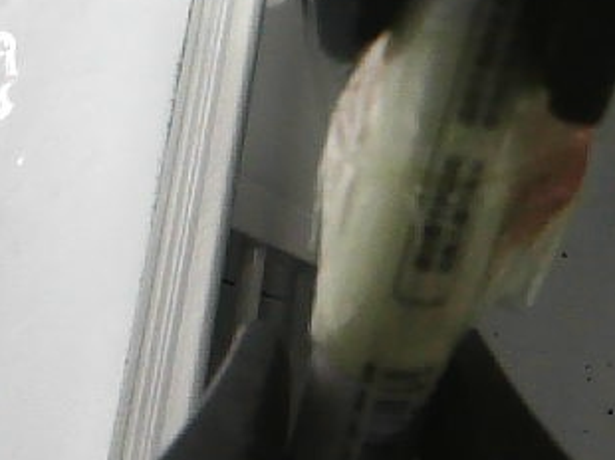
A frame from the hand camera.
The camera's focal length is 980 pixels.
[INFO] real distance the spot at pixel (114, 24) to the spot at pixel (391, 381): 18 cm
[INFO] the spot at pixel (602, 359) depth: 101 cm
[INFO] distance the spot at pixel (294, 433) to the spot at pixel (131, 181): 16 cm
[INFO] distance camera to the spot at pixel (391, 381): 10 cm
